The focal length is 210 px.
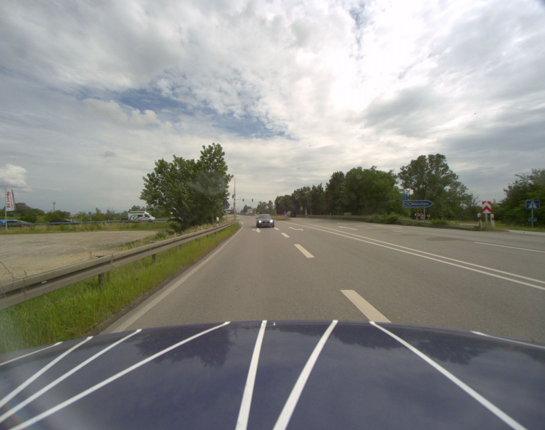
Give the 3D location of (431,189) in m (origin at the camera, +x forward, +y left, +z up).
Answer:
(57.46, -42.37, 6.83)

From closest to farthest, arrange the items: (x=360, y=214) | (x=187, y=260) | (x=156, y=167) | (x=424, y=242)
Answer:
(x=187, y=260) < (x=424, y=242) < (x=156, y=167) < (x=360, y=214)

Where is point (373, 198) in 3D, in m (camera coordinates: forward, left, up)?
(29.53, -13.85, 2.30)

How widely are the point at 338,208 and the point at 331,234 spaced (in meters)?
29.4

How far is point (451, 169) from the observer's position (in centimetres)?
5622

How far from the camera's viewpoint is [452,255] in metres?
7.55

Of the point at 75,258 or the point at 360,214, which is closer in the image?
the point at 75,258

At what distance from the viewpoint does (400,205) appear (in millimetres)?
27242

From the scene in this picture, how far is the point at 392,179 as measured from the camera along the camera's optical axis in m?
28.1

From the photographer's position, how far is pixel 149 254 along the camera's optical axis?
5.44 meters

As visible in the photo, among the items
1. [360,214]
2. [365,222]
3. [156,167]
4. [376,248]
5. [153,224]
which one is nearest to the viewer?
[376,248]

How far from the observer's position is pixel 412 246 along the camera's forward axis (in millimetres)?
9313

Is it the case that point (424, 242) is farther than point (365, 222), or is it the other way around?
point (365, 222)

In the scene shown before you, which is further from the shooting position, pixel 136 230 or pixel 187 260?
pixel 136 230

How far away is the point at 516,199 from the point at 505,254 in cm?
4040

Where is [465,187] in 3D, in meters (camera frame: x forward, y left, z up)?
(66.11, -58.83, 8.26)

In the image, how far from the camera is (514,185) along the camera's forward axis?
35.5 metres

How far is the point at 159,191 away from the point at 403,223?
76.2 feet

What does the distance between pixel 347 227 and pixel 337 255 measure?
13541mm

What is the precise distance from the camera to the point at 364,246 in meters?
9.78

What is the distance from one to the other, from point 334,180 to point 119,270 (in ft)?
145

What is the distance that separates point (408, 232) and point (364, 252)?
28.5ft

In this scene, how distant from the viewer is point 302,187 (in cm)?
6522
